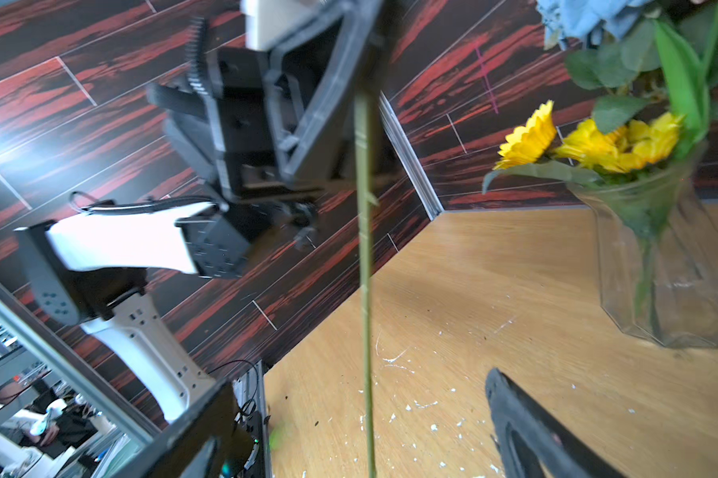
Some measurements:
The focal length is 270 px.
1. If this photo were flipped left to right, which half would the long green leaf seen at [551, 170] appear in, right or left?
left
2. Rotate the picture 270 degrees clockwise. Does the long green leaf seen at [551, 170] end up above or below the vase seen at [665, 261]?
below
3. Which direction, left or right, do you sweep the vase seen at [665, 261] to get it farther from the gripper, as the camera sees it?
right
